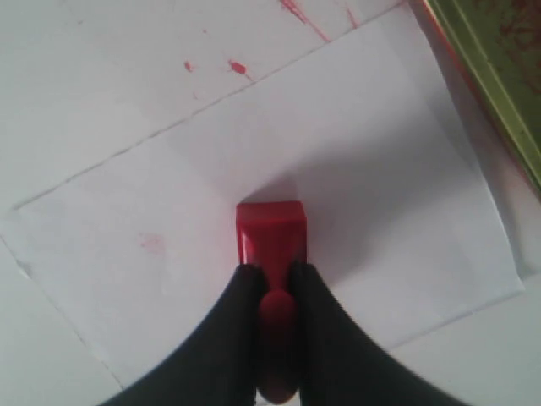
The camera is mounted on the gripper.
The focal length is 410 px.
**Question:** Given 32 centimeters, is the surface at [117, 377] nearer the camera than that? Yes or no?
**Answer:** yes

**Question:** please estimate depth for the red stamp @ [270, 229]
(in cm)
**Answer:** 11.1

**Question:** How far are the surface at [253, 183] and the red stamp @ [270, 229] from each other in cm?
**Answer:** 2.8

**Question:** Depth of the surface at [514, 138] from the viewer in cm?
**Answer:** 13.4

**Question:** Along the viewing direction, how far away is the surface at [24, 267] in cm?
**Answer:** 14.1

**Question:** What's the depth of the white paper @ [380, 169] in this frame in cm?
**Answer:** 13.5

